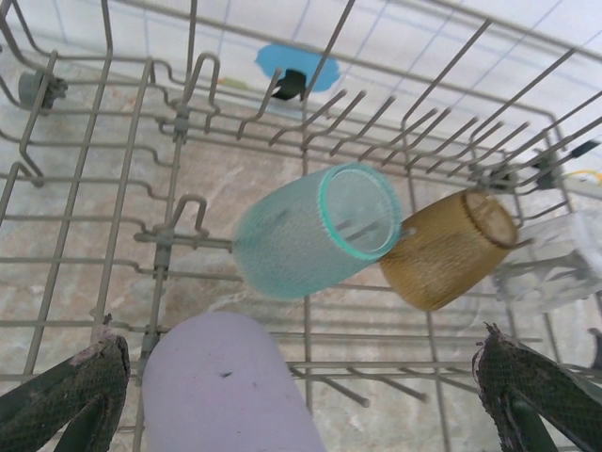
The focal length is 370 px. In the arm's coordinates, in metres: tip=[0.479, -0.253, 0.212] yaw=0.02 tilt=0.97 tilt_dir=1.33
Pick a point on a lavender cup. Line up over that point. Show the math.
Lavender cup: pixel (221, 386)
Where the gripper would land: (245, 374)
Error right in the picture ≈ -0.010 m
Error up in the picture ≈ -0.006 m
Picture right, in the arm's axes = (cos(yaw), sin(yaw)) = (cos(0.02), sin(0.02)) = (1.000, 0.020)
Picture up, in the arm's axes = (-sin(yaw), cos(yaw)) = (-0.020, 1.000)
Move = error right · picture right + error up · picture up = -0.010 · (1.000, 0.020) + (-0.006) · (-0.020, 1.000) = (-0.010, -0.006) m
Target = tip + move = (0.479, -0.253) + (-0.010, -0.006) = (0.469, -0.259) m
Distance to move = √((-0.010)² + (-0.006)²) = 0.012 m
Lined up to begin with (within 0.02 m)? 0.012 < 0.02, so yes
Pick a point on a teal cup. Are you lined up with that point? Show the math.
Teal cup: pixel (316, 231)
Where the gripper would land: (245, 374)
Error right in the picture ≈ 0.029 m
Error up in the picture ≈ 0.067 m
Picture right, in the arm's axes = (cos(yaw), sin(yaw)) = (cos(0.02), sin(0.02)) = (1.000, 0.020)
Picture up, in the arm's axes = (-sin(yaw), cos(yaw)) = (-0.020, 1.000)
Move = error right · picture right + error up · picture up = 0.029 · (1.000, 0.020) + 0.067 · (-0.020, 1.000) = (0.028, 0.068) m
Target = tip + move = (0.479, -0.253) + (0.028, 0.068) = (0.507, -0.185) m
Distance to move = √(0.028² + 0.068²) = 0.074 m
Lined up (within 0.02 m)? 0.074 ≥ 0.02, so no
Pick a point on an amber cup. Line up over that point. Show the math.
Amber cup: pixel (447, 249)
Where the gripper would land: (245, 374)
Error right in the picture ≈ 0.135 m
Error up in the picture ≈ 0.080 m
Picture right, in the arm's axes = (cos(yaw), sin(yaw)) = (cos(0.02), sin(0.02)) = (1.000, 0.020)
Picture up, in the arm's axes = (-sin(yaw), cos(yaw)) = (-0.020, 1.000)
Move = error right · picture right + error up · picture up = 0.135 · (1.000, 0.020) + 0.080 · (-0.020, 1.000) = (0.133, 0.083) m
Target = tip + move = (0.479, -0.253) + (0.133, 0.083) = (0.612, -0.170) m
Distance to move = √(0.133² + 0.083²) = 0.157 m
Lined up to begin with (within 0.02 m)? 0.157 ≥ 0.02, so no
